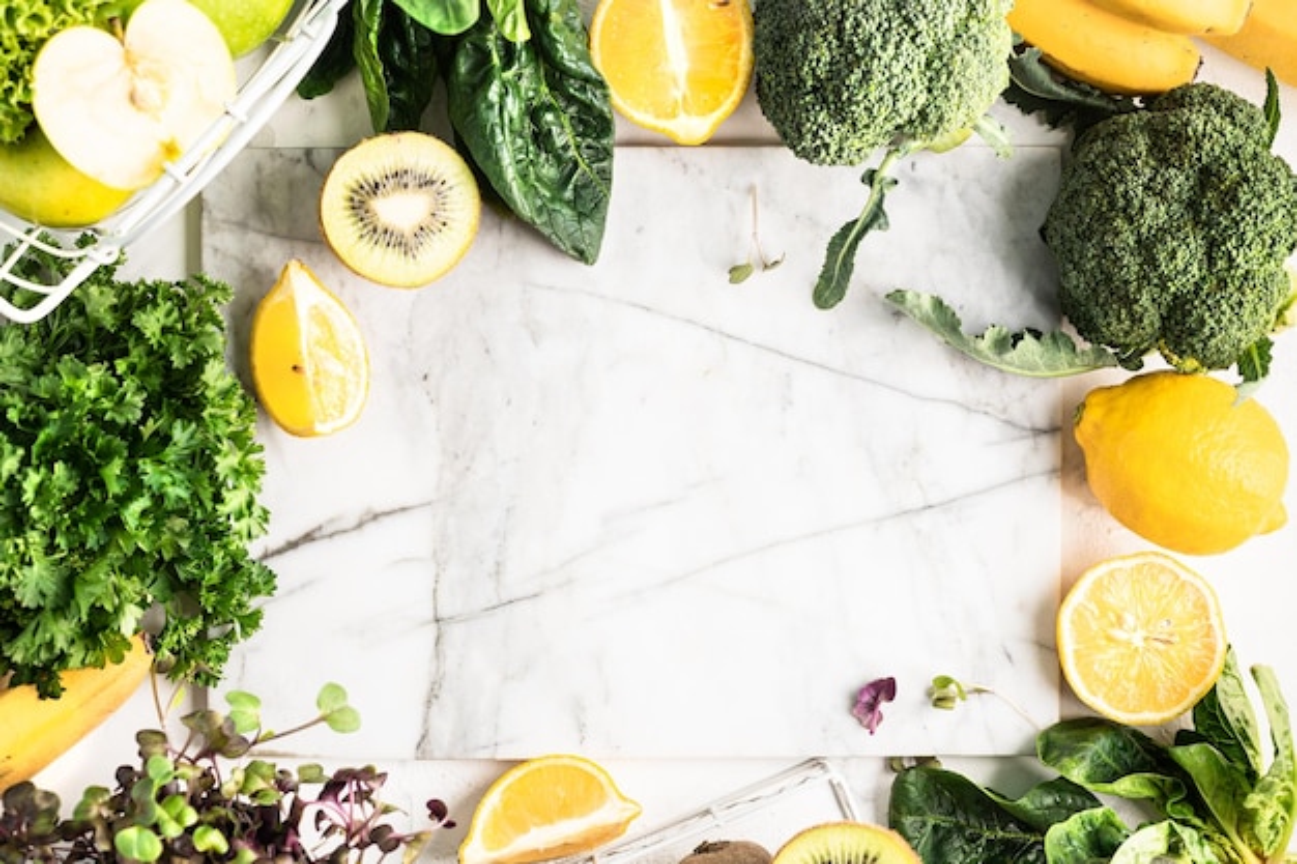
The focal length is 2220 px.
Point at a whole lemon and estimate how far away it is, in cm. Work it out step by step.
Pixel: (1184, 461)
Edge pixels: (1078, 411), (1287, 516)
Size in the image = √((1287 − 1078)² + (516 − 411)²) = 234 px
Real size ≈ 8.0 cm
Distance = focal length × real size ÷ size in the image = 2220 × 8.0 ÷ 234 = 75.9 cm
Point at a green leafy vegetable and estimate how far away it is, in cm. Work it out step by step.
Pixel: (1003, 340)
Edge pixels: (887, 299), (1115, 365)
Size in the image = √((1115 − 887)² + (365 − 299)²) = 237 px
Real size ≈ 8.3 cm
Distance = focal length × real size ÷ size in the image = 2220 × 8.3 ÷ 237 = 77.7 cm
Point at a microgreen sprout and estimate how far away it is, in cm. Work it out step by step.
Pixel: (962, 690)
Edge pixels: (931, 686), (1039, 726)
Size in the image = √((1039 − 931)² + (726 − 686)²) = 115 px
Real size ≈ 4.1 cm
Distance = focal length × real size ÷ size in the image = 2220 × 4.1 ÷ 115 = 79.1 cm
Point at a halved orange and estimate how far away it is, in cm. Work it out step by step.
Pixel: (1140, 639)
Edge pixels: (1140, 724), (1142, 552)
Size in the image = √((1142 − 1140)² + (724 − 552)²) = 172 px
Real size ≈ 6.0 cm
Distance = focal length × real size ÷ size in the image = 2220 × 6.0 ÷ 172 = 77.4 cm
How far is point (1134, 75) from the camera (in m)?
0.76
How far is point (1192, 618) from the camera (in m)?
0.77
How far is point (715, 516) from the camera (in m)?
0.79
